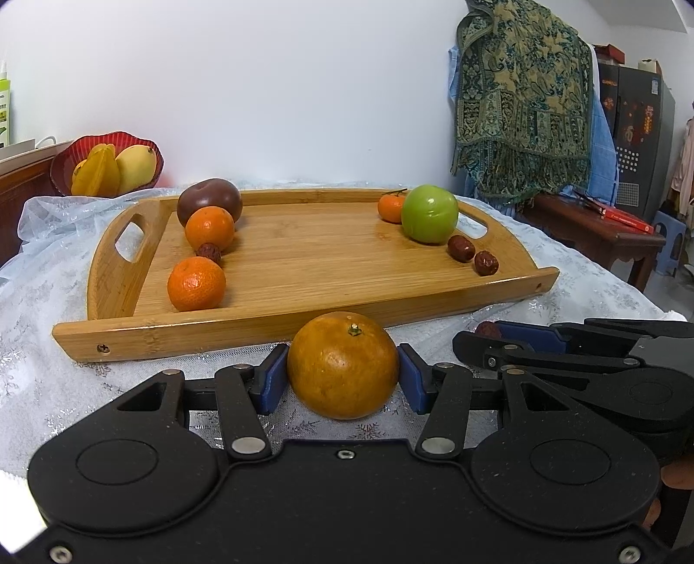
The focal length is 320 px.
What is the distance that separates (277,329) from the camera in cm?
17.2

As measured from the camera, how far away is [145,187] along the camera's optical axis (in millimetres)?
440

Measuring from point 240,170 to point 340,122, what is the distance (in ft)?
0.84

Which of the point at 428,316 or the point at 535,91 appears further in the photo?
the point at 535,91

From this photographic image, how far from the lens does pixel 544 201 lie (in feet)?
2.27

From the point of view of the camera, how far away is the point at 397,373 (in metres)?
0.14

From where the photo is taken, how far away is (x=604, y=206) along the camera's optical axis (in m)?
0.68

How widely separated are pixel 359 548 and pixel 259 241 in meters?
0.28

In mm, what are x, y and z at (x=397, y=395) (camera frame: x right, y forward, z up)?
(27, 156, -62)

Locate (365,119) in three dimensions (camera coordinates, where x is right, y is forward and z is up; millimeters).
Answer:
(48, 712, 367)

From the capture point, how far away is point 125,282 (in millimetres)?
188

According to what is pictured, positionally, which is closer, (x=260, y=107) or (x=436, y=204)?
(x=436, y=204)

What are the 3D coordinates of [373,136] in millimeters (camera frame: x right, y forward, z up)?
(67, 738, 332)

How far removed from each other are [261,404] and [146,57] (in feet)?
2.40

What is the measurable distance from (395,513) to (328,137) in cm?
75.0

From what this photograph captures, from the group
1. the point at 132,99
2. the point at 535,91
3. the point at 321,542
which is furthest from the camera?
the point at 535,91

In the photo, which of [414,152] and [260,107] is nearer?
[260,107]

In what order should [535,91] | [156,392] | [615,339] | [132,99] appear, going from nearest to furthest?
[156,392] < [615,339] < [132,99] < [535,91]

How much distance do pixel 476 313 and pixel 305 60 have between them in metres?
0.65

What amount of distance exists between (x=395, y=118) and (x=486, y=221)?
52.2cm

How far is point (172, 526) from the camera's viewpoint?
35 millimetres

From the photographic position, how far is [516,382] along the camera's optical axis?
8.6 cm

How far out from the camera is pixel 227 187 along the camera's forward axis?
293 millimetres
